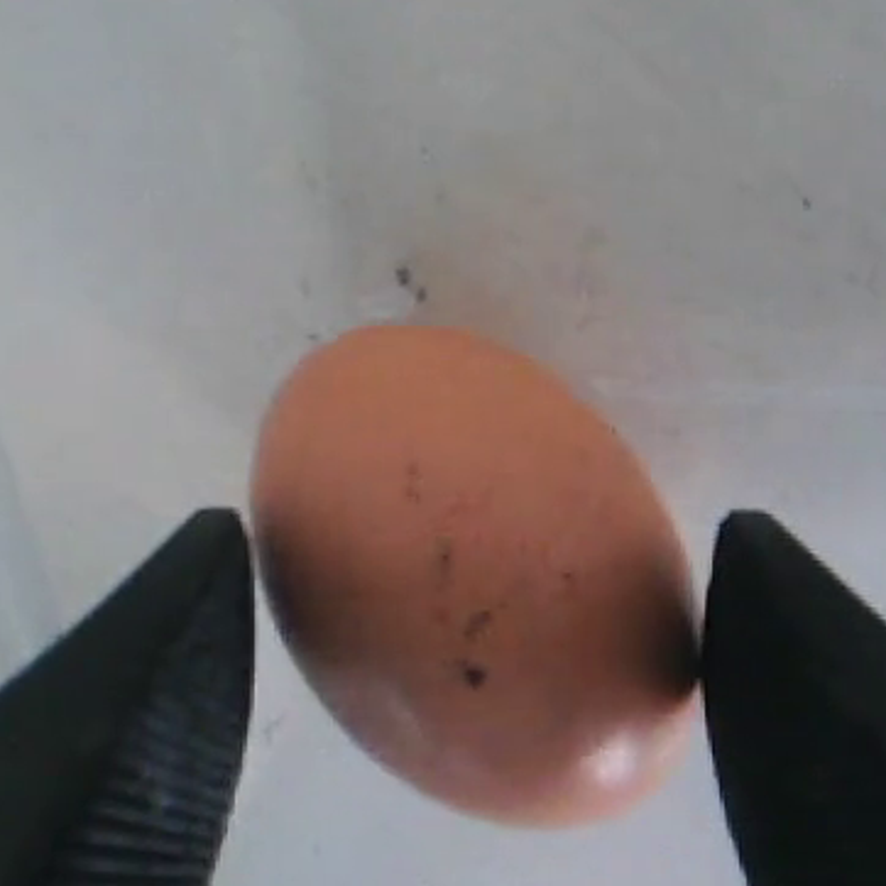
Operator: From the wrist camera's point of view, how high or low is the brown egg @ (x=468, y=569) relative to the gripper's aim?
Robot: Up by 0.6 centimetres
